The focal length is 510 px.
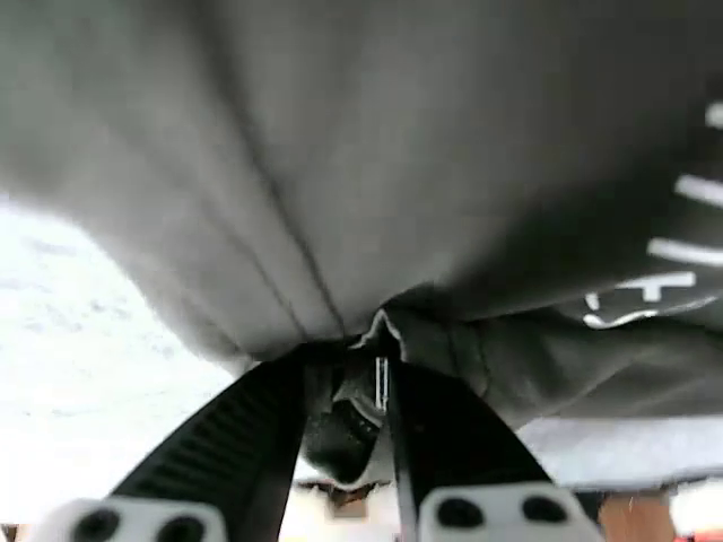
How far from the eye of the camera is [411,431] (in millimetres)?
93

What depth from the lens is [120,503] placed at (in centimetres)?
7.5

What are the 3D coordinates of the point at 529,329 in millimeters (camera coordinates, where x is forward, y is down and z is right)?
(118, 15, 41)

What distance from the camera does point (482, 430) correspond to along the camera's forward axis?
0.306 ft

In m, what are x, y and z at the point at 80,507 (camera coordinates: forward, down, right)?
(0.073, 0.035, -0.038)

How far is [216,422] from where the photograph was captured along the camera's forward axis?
3.84 inches

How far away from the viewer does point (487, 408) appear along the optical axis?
10.0 cm

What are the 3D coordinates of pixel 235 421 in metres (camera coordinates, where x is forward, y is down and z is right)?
(0.099, 0.030, -0.022)

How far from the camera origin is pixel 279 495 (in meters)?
0.101

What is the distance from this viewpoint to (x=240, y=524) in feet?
0.256

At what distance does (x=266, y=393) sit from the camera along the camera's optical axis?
10.9 cm

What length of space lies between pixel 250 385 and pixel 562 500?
0.207 ft

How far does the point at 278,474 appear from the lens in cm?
9.9
